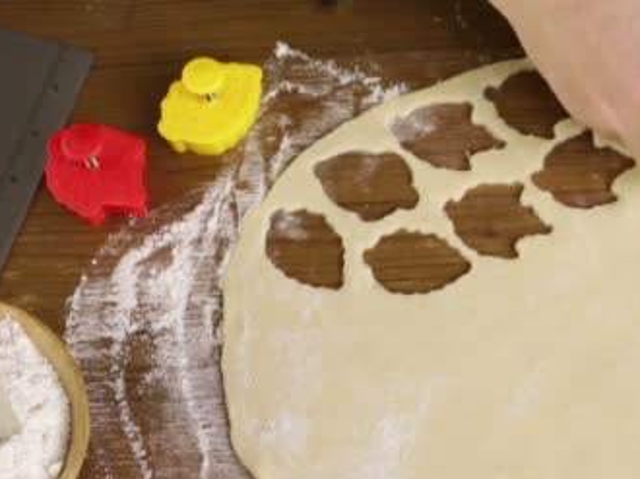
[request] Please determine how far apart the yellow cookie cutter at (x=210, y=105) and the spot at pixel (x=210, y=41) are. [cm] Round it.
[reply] 6 cm
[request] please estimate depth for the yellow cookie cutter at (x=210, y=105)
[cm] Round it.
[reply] 96 cm
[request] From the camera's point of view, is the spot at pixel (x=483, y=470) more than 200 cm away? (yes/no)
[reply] No
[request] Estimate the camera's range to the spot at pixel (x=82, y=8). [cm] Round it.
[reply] 101 cm
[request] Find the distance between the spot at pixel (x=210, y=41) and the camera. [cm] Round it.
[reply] 100 cm
